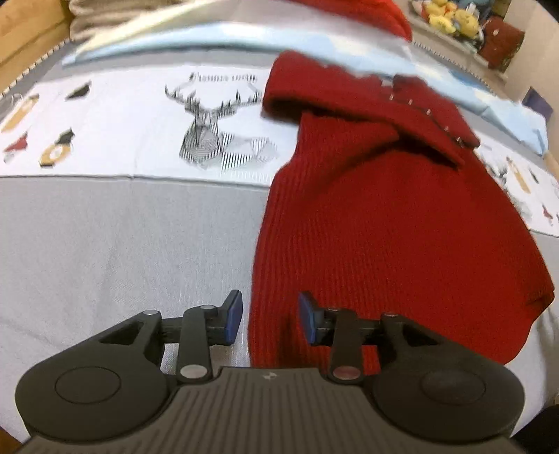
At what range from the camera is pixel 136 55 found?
0.452 metres

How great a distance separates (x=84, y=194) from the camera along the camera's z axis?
0.260 meters

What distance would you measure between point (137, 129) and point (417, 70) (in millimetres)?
766

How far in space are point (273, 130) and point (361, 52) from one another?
48.1 centimetres

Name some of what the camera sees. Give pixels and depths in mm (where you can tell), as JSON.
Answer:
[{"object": "bed cover", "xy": [115, 244], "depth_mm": 239}, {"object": "red knit garment", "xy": [377, 223]}]

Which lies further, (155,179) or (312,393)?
(155,179)

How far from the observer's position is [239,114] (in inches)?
14.24

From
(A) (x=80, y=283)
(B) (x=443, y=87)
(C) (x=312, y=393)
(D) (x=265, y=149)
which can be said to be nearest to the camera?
(C) (x=312, y=393)

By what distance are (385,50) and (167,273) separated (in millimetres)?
826

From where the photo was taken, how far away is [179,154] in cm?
30.8

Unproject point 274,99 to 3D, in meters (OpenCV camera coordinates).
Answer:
(0.003, -0.198, 0.349)

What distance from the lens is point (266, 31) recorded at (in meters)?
0.516

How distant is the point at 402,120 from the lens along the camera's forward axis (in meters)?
0.344

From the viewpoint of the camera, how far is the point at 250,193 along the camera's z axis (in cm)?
29.3

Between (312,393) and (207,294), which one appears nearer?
(312,393)

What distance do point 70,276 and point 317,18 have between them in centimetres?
79.6

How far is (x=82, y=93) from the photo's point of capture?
0.363 meters

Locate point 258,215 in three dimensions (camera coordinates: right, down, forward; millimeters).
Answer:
(-15, -19, 279)
